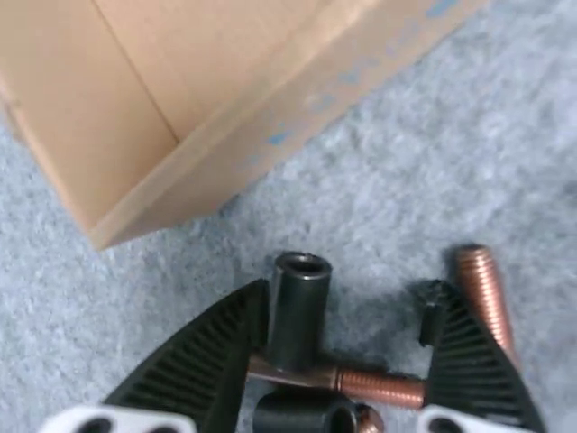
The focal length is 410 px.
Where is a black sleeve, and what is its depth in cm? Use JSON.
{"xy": [297, 311], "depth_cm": 11.9}
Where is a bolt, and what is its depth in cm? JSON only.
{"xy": [383, 387], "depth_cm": 12.2}
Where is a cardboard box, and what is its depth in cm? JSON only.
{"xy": [172, 108], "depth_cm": 13.4}
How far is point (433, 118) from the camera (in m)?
0.101
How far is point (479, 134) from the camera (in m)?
0.098
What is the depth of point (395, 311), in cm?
11.9
